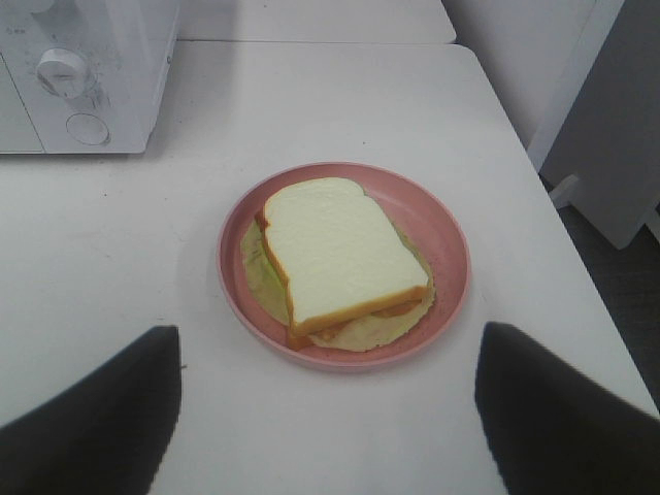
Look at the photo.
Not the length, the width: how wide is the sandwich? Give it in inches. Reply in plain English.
4.7 inches or so.
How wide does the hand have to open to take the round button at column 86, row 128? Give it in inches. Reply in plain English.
I'd say 1.4 inches.
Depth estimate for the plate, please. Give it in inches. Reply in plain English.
Depth: 18.7 inches.
